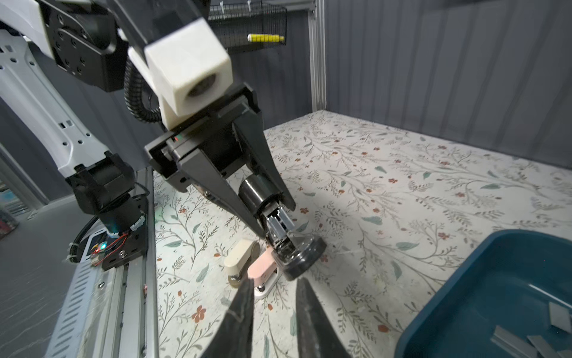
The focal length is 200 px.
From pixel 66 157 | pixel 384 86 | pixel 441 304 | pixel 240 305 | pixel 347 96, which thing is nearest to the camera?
pixel 240 305

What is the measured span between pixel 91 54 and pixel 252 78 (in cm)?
62.5

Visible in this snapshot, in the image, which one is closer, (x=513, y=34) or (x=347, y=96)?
(x=513, y=34)

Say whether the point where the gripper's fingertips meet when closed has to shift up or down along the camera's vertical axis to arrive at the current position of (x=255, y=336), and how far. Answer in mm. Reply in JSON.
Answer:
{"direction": "down", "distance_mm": 127}

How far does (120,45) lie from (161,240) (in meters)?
0.316

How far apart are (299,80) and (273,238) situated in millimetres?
834

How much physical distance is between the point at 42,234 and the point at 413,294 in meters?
0.738

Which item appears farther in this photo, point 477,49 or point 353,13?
point 353,13

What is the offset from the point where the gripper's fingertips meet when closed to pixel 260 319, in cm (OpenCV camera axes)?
(-1.7, 11.8, 15.4)

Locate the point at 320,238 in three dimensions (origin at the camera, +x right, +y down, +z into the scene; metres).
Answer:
(0.031, 0.042, 0.138)

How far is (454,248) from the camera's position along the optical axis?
282mm

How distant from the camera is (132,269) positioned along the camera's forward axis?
34.5cm

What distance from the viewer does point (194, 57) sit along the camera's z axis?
0.086 m

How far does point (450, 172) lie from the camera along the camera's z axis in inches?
16.29

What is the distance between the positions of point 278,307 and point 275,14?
0.778 meters

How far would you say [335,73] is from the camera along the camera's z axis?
0.823m

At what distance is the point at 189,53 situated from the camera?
8.5cm

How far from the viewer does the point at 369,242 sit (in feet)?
1.019

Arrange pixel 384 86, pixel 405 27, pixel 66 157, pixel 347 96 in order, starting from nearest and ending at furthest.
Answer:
pixel 66 157, pixel 405 27, pixel 384 86, pixel 347 96

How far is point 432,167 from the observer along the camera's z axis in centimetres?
43.8

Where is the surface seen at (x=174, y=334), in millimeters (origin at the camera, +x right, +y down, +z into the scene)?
(-126, 187, 250)

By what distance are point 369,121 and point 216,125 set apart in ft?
2.209

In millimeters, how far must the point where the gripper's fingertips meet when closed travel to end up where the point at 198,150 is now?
102

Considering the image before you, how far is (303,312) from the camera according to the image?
7.8 centimetres

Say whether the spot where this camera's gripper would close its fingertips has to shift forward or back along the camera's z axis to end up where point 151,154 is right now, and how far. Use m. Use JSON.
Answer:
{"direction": "forward", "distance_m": 0.057}

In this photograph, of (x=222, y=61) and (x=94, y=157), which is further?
(x=94, y=157)

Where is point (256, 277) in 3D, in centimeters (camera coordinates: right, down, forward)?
(-2.3, 12.0, 25.1)
